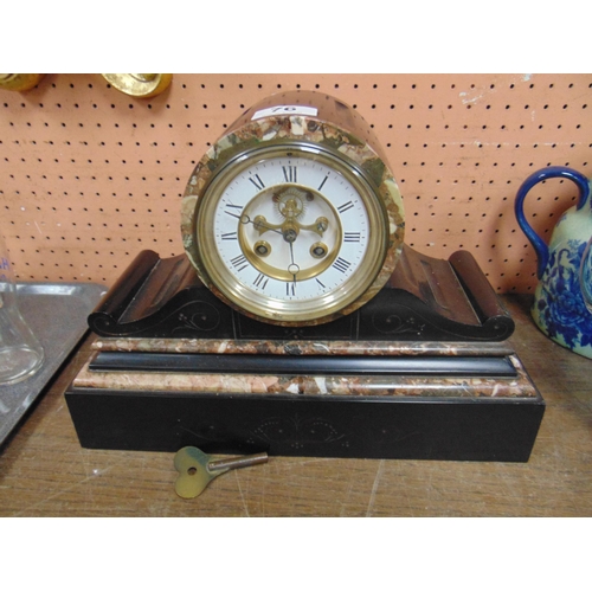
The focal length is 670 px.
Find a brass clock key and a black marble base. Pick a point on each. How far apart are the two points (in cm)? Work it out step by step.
Brass clock key: pixel (206, 469), depth ≈ 54.5 cm
Black marble base: pixel (308, 424), depth ≈ 55.5 cm
Offset in the image plane ≈ 9.0 cm
Depth offset = 55.5 − 54.5 = 1.0 cm
Total distance = √(offset in the image plane² + depth offset²) = √(9.0² + 1.0²) = 9.1 cm
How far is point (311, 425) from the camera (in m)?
0.556
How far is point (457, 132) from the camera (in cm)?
63.7
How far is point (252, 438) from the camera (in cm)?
56.5
